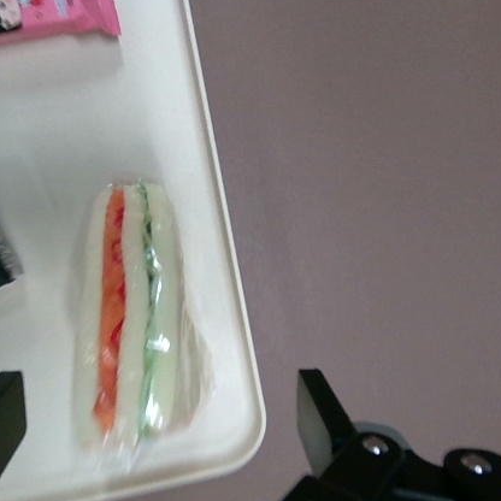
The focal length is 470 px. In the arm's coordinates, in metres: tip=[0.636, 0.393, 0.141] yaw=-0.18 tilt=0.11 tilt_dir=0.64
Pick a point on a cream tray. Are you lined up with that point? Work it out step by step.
Cream tray: pixel (70, 106)
Where the gripper would land: (164, 306)
Gap right in the image: about -0.056 m
Gap up in the image: about 0.116 m
Image right, in the arm's axes = (cos(yaw), sin(yaw)) = (cos(-0.18), sin(-0.18)) = (0.984, -0.179)
Image up, in the arm's axes = (-sin(yaw), cos(yaw)) = (0.179, 0.984)
Move = gap right * image right + gap up * image up = -0.056 * (0.984, -0.179) + 0.116 * (0.179, 0.984) = (-0.034, 0.124) m
Goal = tip + move = (0.636, 0.393) + (-0.034, 0.124) = (0.602, 0.517) m
Length of the move = sqrt((-0.034)^2 + 0.124^2) = 0.129 m
Lined up (within 0.02 m)? 0.129 >= 0.02, so no
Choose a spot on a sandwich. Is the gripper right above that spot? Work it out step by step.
Sandwich: pixel (130, 317)
Where the gripper would land: (164, 306)
Gap right in the image: about -0.018 m
Gap up in the image: about -0.003 m
Image right, in the arm's axes = (cos(yaw), sin(yaw)) = (cos(-0.18), sin(-0.18)) = (0.984, -0.179)
Image up, in the arm's axes = (-sin(yaw), cos(yaw)) = (0.179, 0.984)
Move = gap right * image right + gap up * image up = -0.018 * (0.984, -0.179) + (-0.003) * (0.179, 0.984) = (-0.018, 0.000) m
Goal = tip + move = (0.636, 0.393) + (-0.018, 0.000) = (0.618, 0.393) m
Length of the move = sqrt((-0.018)^2 + 0.000^2) = 0.018 m
Lined up (within 0.02 m)? 0.018 < 0.02, so yes
